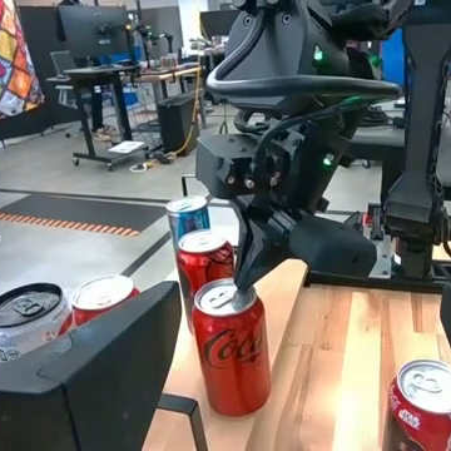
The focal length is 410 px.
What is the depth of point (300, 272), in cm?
62.2
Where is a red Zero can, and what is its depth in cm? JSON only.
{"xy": [228, 320], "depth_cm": 34.4}
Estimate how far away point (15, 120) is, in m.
5.176
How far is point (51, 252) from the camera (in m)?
2.603
